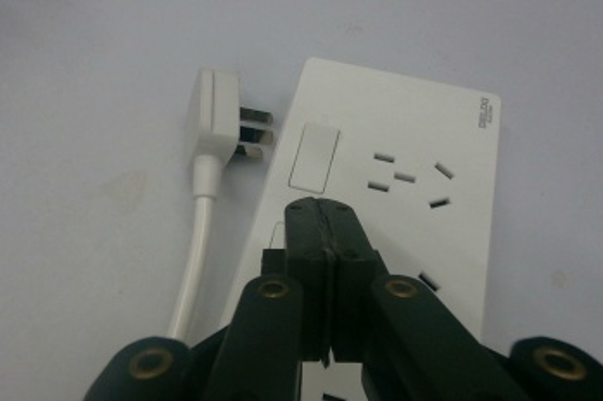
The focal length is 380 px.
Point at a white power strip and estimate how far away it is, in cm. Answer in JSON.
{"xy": [386, 149], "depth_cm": 14.7}
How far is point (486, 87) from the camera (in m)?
0.184
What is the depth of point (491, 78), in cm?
18.6
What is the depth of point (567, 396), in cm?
5.1
